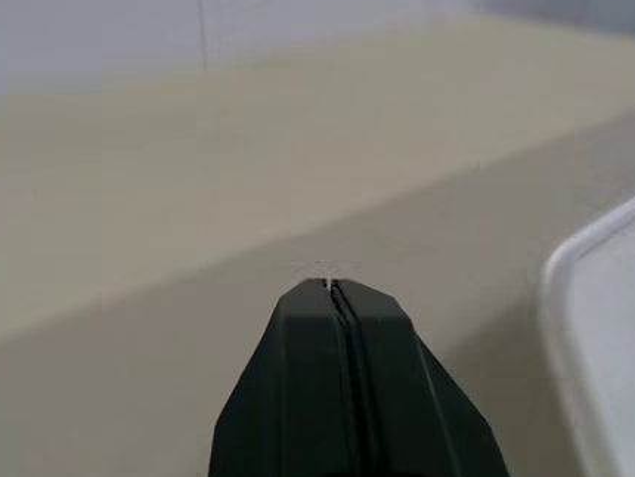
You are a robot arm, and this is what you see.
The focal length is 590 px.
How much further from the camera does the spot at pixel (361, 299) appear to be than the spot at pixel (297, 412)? About 0.022 meters.
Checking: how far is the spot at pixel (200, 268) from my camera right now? About 0.272 meters.
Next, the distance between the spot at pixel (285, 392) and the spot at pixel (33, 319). About 0.208 meters.
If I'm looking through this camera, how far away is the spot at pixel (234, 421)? About 0.065 meters.
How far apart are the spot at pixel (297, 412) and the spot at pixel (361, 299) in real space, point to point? About 0.026 meters.
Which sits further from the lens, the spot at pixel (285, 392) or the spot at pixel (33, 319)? The spot at pixel (33, 319).
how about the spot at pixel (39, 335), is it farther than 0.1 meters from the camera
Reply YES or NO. YES.
